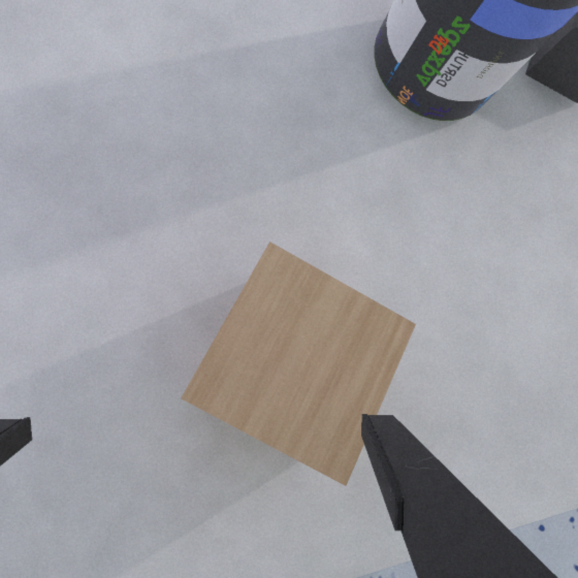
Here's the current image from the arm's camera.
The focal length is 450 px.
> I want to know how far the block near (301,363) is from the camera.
136 mm
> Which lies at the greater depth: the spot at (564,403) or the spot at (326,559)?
The spot at (564,403)
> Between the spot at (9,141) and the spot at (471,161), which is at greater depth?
The spot at (471,161)
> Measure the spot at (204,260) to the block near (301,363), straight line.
77 mm
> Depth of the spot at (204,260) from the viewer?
193 mm
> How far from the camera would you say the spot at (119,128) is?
198 mm
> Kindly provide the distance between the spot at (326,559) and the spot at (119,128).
198 mm
